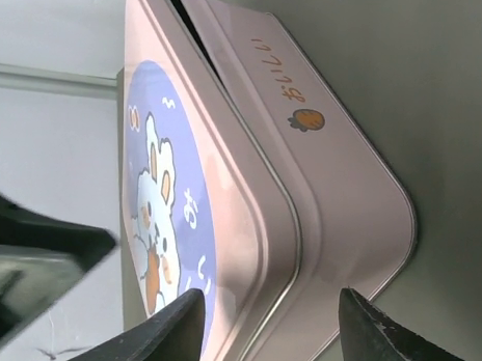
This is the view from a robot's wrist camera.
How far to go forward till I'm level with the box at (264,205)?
1.0 cm.
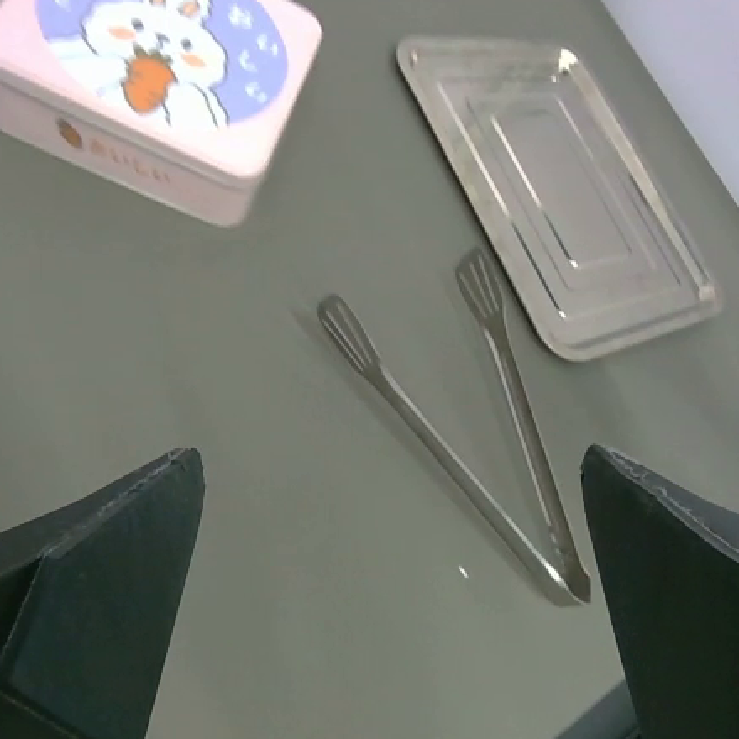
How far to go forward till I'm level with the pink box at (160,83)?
33.1 cm.
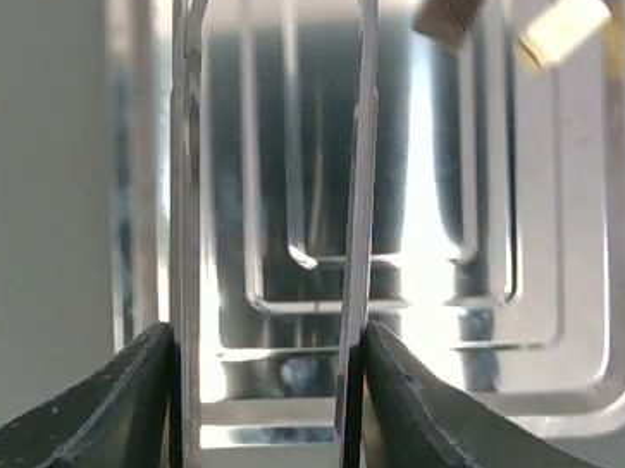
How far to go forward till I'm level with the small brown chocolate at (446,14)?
21.7 cm.
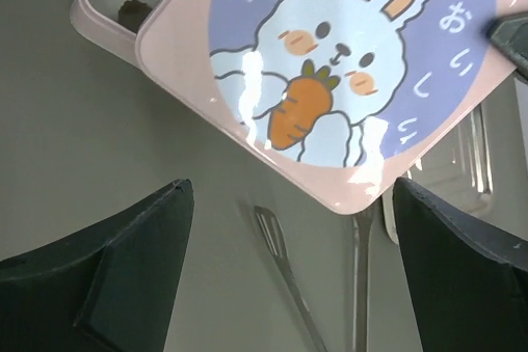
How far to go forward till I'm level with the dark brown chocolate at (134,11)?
20.9 cm.
